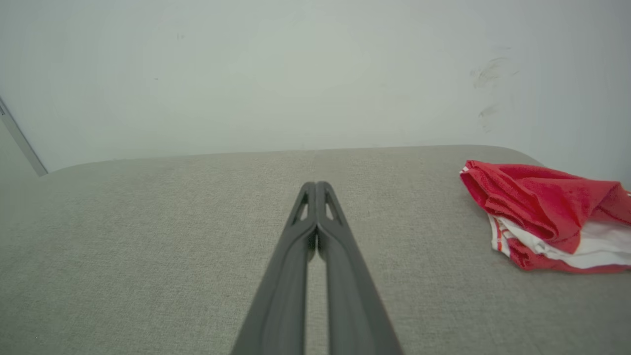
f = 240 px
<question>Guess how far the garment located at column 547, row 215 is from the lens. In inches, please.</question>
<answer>About 8.4 in.</answer>
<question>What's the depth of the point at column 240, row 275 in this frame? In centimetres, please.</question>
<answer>About 23.5 cm.</answer>
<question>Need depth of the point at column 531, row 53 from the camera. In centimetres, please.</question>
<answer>About 51.7 cm.</answer>
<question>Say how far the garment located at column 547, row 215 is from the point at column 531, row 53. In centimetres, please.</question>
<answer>About 50.9 cm.</answer>
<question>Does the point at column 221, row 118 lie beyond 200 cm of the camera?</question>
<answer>No.</answer>
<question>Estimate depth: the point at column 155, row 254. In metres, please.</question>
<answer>About 0.268 m.</answer>
